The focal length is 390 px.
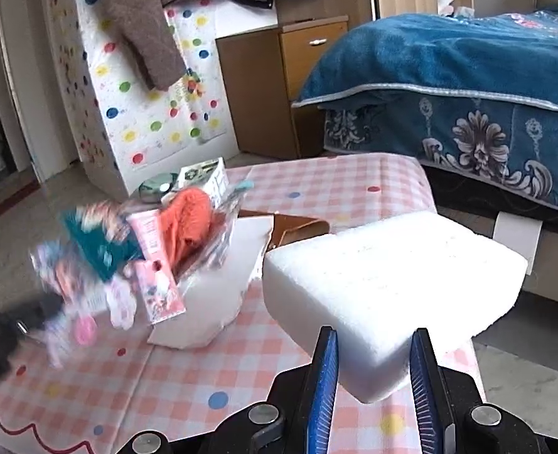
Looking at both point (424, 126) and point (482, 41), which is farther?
point (424, 126)

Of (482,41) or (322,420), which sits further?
(482,41)

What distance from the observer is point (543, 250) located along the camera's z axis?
531 mm

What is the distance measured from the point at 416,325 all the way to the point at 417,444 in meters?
0.122

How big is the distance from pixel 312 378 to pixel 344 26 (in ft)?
5.600

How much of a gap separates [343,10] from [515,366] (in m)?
1.542

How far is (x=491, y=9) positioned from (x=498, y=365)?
233.4cm

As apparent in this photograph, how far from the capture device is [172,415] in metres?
0.241

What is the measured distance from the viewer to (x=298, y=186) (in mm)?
497

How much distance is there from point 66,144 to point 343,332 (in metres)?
3.272

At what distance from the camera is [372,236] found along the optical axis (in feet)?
0.519

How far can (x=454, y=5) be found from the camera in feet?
6.580

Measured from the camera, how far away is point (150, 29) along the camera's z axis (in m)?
1.258

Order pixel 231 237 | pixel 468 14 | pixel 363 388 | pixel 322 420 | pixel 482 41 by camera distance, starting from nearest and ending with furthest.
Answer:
pixel 322 420 → pixel 363 388 → pixel 231 237 → pixel 482 41 → pixel 468 14

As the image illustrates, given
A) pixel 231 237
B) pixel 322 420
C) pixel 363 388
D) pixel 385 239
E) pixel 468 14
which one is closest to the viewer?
pixel 322 420

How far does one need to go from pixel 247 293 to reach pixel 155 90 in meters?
1.450

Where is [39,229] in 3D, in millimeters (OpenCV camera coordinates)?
(-1368, -7, 1877)

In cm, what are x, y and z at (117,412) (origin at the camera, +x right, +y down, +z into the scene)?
(-13.0, 13.3, 25.1)

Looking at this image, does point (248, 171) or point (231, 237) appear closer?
point (231, 237)

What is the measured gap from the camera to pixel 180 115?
164.6cm

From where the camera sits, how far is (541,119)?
417 mm

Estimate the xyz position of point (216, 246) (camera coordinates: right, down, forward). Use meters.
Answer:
(-0.060, 0.018, 0.366)

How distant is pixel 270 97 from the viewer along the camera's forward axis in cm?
156.8
